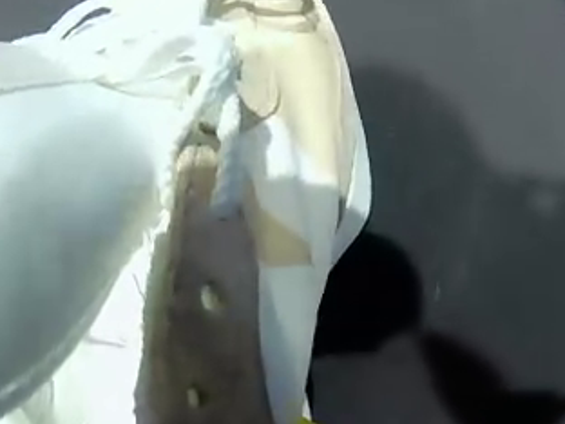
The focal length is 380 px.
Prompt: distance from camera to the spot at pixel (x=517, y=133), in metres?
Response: Approximately 0.176 m.

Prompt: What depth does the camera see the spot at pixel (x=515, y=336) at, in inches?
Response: Roughly 6.5 in from the viewpoint.

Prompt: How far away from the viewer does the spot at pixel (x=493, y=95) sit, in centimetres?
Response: Approximately 18.0 cm.

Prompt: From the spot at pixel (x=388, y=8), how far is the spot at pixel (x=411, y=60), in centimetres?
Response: I get 3.7 cm.

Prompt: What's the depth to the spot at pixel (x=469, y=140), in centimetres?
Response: I'd estimate 17.9 cm.

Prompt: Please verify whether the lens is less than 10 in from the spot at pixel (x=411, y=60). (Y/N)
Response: Y

